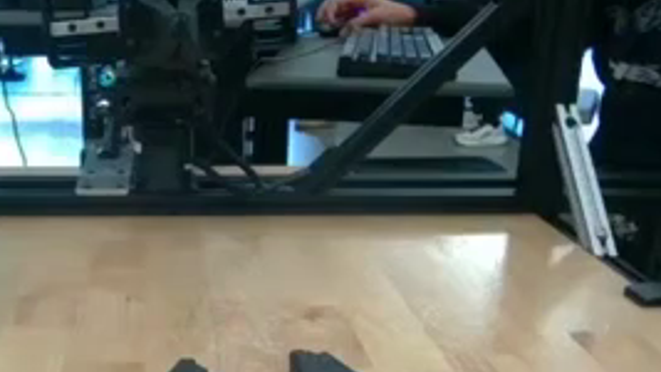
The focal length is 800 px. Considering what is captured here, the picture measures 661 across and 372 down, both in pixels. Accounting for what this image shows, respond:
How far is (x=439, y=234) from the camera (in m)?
0.73

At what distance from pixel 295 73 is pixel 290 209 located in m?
0.43

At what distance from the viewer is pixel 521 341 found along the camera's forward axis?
0.54 metres

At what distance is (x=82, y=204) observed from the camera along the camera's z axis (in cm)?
72.3

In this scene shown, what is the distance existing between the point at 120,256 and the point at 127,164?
17.9cm

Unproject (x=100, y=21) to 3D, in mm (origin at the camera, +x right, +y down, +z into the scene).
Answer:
(-164, -118, 559)

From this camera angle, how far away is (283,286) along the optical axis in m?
0.60

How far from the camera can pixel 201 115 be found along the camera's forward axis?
74.2 cm

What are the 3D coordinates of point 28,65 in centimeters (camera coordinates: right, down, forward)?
(-48.3, -19.5, 123.4)

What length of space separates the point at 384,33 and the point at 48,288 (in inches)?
33.96

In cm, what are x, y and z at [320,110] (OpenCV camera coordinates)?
(-1.8, -10.1, 111.2)

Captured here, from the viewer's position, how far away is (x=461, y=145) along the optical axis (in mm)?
990

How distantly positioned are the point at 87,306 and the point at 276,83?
0.62 meters

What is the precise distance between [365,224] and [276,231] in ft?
0.28

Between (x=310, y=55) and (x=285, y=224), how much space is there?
63.0 cm

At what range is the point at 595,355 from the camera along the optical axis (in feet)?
1.74

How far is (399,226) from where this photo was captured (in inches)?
29.22

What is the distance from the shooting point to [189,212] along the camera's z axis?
741 mm
